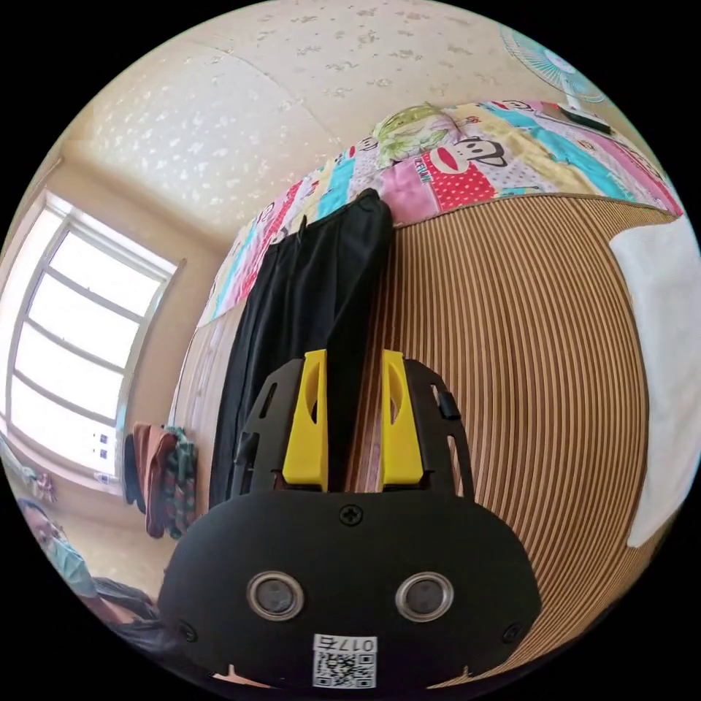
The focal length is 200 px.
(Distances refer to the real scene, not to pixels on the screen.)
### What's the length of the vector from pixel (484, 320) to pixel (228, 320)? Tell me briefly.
My estimate is 27 in.

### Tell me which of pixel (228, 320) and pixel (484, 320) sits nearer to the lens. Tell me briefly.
Pixel (484, 320).

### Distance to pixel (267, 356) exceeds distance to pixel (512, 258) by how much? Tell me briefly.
Pixel (267, 356) sits 7 in further back.

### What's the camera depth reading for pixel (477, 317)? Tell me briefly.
Roughly 7 in.

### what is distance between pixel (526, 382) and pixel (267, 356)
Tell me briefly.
Straight line: 14 in.

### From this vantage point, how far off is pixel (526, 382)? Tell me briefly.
Close to 6 in.

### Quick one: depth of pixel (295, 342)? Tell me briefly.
The depth is 13 in.

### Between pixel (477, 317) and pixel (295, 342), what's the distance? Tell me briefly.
Roughly 10 in.

